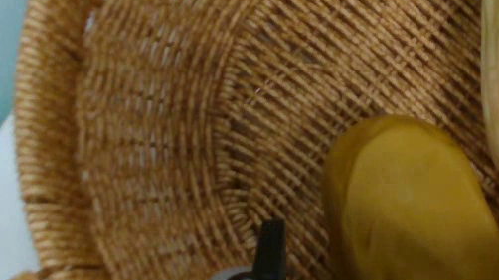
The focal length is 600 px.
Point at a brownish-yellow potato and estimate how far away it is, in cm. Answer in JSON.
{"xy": [417, 228], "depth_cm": 19.7}
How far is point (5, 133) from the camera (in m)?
0.25
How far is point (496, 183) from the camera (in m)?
0.23
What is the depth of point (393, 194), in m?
0.20
